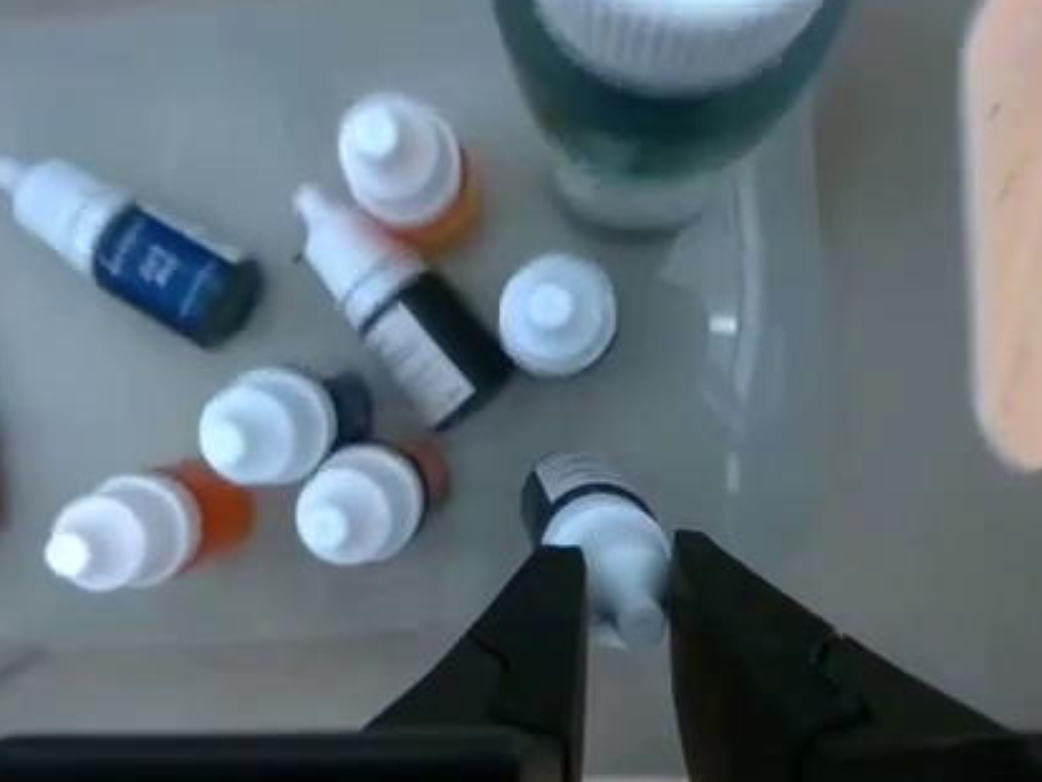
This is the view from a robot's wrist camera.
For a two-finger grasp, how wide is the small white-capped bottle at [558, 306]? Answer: around 1.7 centimeters
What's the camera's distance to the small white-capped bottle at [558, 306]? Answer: around 11.4 centimeters
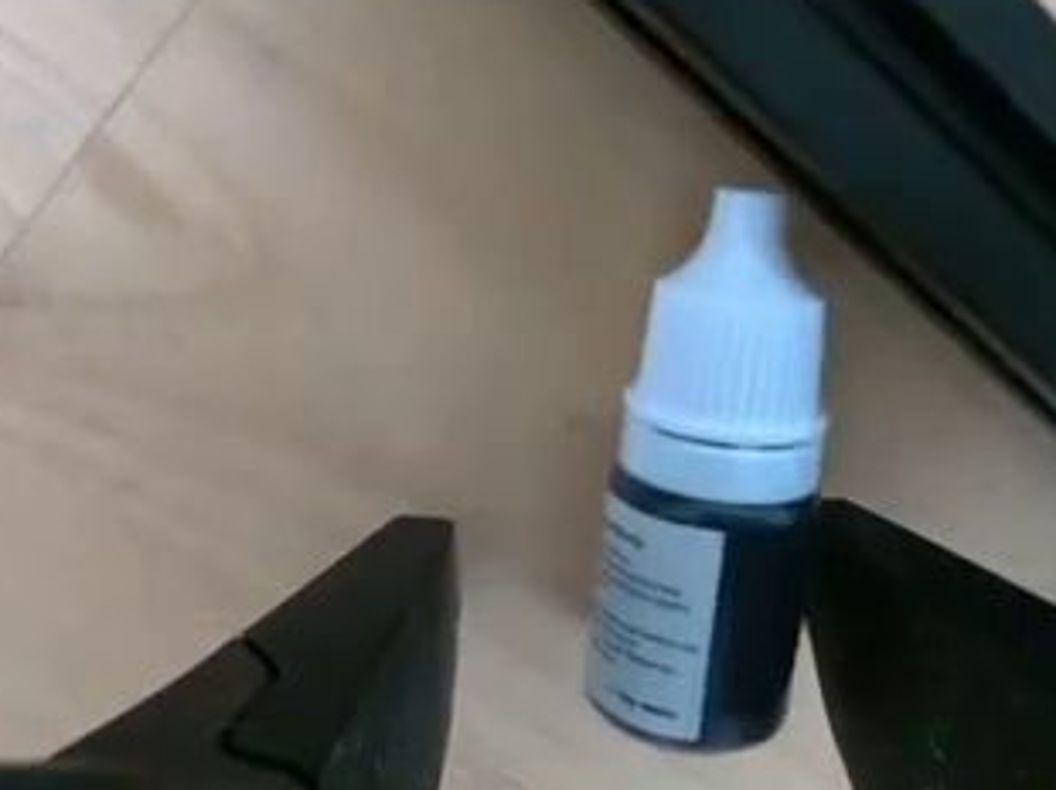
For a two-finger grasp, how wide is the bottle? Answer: around 1.7 centimeters
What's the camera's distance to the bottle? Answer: around 9.2 centimeters
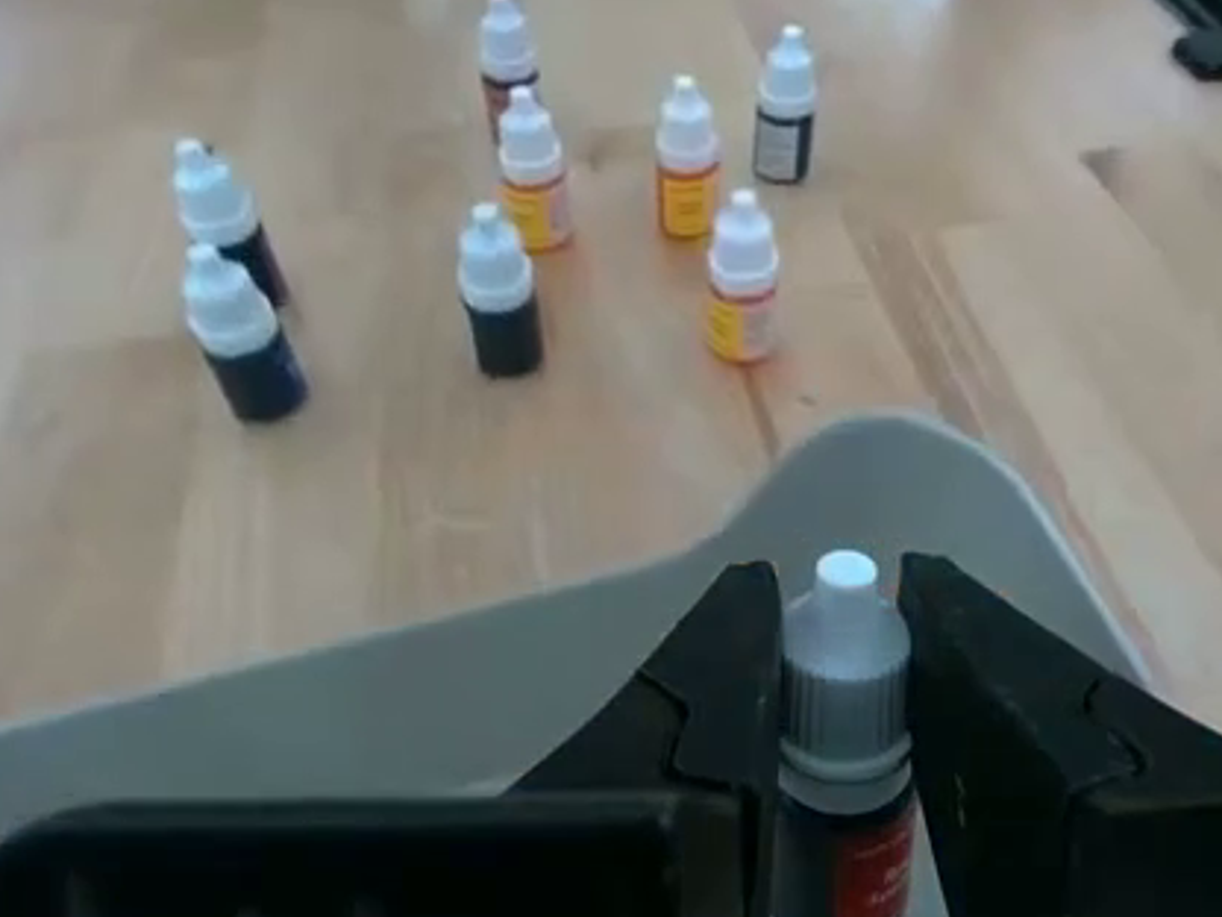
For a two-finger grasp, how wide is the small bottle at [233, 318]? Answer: around 1.7 centimeters
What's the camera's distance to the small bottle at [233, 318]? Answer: around 21.1 centimeters
